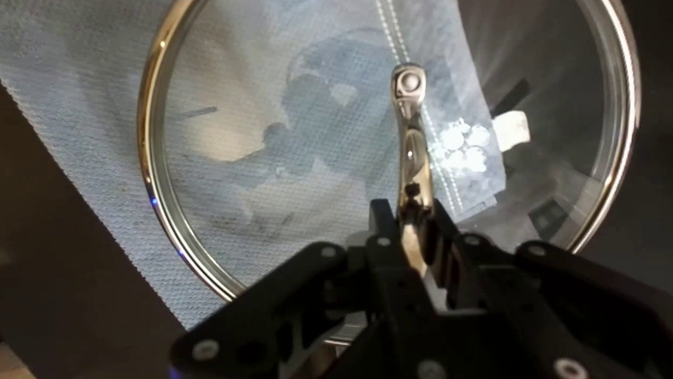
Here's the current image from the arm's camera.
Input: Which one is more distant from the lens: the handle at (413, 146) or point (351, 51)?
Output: point (351, 51)
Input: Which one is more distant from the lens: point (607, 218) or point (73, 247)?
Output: point (607, 218)
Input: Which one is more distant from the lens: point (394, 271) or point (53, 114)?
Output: point (53, 114)
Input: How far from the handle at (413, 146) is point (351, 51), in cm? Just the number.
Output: 19.1
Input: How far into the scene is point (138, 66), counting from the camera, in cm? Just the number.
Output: 29.4
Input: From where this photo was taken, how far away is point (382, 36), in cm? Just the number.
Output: 32.9
